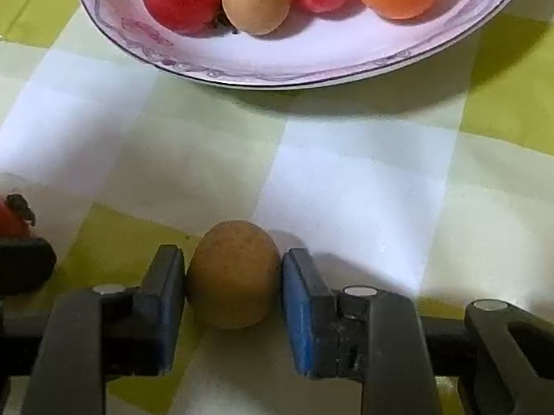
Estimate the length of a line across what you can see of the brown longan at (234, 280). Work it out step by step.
Real size ≈ 2.7 cm
Opposite edges: (234, 220), (234, 329)
Size in the image = 329 − 220 = 109 px
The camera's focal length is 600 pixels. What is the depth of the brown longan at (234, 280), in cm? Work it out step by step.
Distance = focal length × real size ÷ size in the image = 600 × 2.7 ÷ 109 = 14.9 cm
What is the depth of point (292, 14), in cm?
22.1
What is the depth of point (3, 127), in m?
0.234
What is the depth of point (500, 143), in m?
0.179
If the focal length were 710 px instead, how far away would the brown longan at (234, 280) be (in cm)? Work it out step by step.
Distance = focal length × real size ÷ size in the image = 710 × 2.7 ÷ 109 = 17.6 cm
